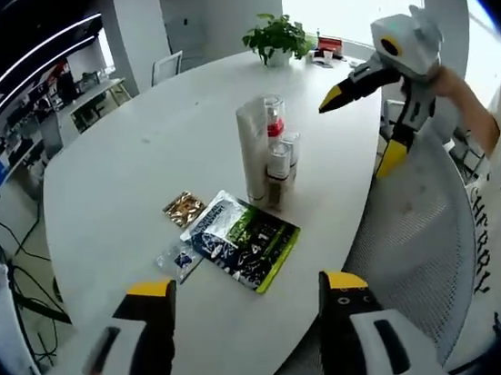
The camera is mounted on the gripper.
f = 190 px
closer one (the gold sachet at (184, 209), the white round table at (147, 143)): The gold sachet
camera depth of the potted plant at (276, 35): 30 inches
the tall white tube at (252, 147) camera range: 9 inches
